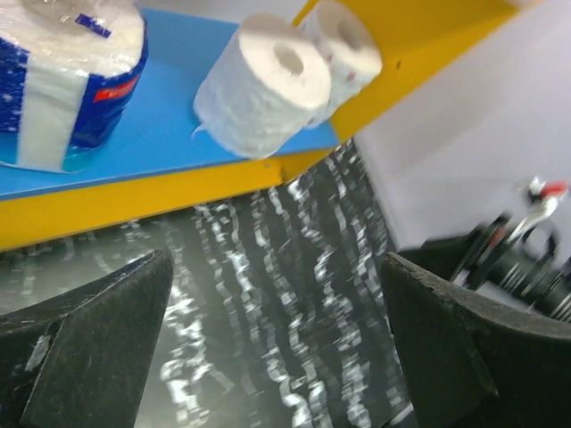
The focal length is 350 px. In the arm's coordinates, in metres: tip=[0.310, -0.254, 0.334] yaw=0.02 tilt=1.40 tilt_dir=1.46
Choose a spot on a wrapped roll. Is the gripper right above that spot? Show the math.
Wrapped roll: at (62, 86)
Going straight down, the gripper lands at: (107, 344)
Offset right in the image ~ -0.100 m
Offset up in the image ~ 0.105 m
Image right, in the arm's axes = (cos(yaw), sin(yaw)) = (cos(0.02), sin(0.02)) = (1.000, 0.020)
Image up, in the arm's axes = (-sin(yaw), cos(yaw)) = (-0.020, 1.000)
Move = offset right * image right + offset up * image up = -0.100 * (1.000, 0.020) + 0.105 * (-0.020, 1.000) = (-0.102, 0.103) m
Goal = tip + move = (0.310, -0.254) + (-0.102, 0.103) = (0.208, -0.151) m
Distance to move = sqrt((-0.102)**2 + 0.103**2) = 0.145 m
Lined up (within 0.02 m)? 0.145 >= 0.02, so no
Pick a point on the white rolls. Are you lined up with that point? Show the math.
White rolls: at (263, 94)
Going straight down, the gripper lands at: (107, 344)
Offset right in the image ~ 0.041 m
Offset up in the image ~ 0.193 m
Image right, in the arm's axes = (cos(yaw), sin(yaw)) = (cos(0.02), sin(0.02)) = (1.000, 0.020)
Image up, in the arm's axes = (-sin(yaw), cos(yaw)) = (-0.020, 1.000)
Move = offset right * image right + offset up * image up = 0.041 * (1.000, 0.020) + 0.193 * (-0.020, 1.000) = (0.037, 0.194) m
Goal = tip + move = (0.310, -0.254) + (0.037, 0.194) = (0.347, -0.060) m
Distance to move = sqrt(0.037**2 + 0.194**2) = 0.197 m
Lined up (within 0.02 m)? 0.197 >= 0.02, so no
